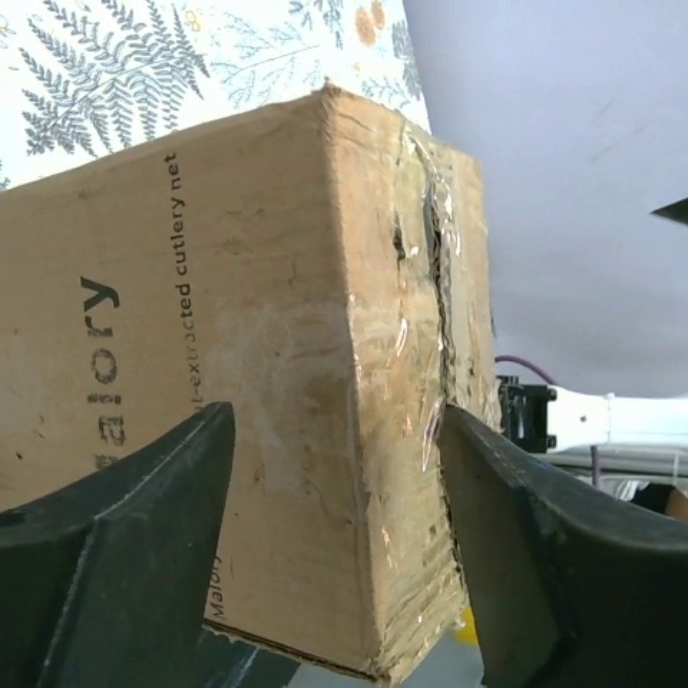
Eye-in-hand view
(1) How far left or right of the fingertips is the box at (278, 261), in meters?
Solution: My estimate is 0.015 meters left.
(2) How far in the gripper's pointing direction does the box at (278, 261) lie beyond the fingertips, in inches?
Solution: Approximately 1.1 inches.
